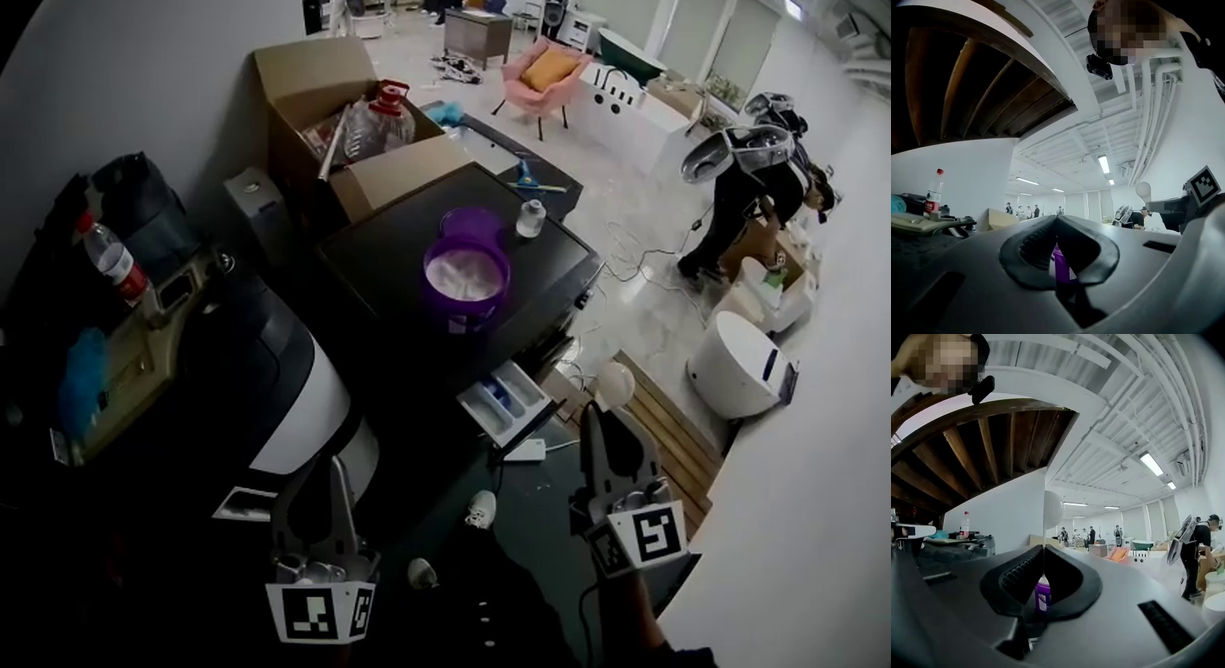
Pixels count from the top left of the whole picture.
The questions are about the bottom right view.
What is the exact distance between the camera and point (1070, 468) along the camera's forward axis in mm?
2241

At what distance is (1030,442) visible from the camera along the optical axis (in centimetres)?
107.4

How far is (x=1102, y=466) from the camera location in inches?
86.67

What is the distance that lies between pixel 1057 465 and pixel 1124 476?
206.4 centimetres

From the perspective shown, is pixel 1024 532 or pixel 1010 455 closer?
pixel 1010 455

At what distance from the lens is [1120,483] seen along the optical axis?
119.12 inches

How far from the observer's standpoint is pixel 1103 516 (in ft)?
17.914

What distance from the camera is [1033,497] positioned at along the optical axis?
5.806ft

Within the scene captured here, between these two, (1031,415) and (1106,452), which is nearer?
(1031,415)

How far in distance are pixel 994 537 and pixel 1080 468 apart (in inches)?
88.71

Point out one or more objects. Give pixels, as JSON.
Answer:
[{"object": "tub", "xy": [1042, 593]}]

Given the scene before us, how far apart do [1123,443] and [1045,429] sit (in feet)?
4.695

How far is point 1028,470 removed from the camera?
1741 mm

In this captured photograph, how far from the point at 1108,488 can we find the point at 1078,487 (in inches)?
48.50

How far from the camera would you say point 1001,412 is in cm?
49.6

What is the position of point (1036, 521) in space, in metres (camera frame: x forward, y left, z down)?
(1.702, 0.370, 0.366)

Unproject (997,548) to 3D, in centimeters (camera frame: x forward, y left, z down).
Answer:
(127.1, 91.9, 74.4)

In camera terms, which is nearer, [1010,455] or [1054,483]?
[1010,455]
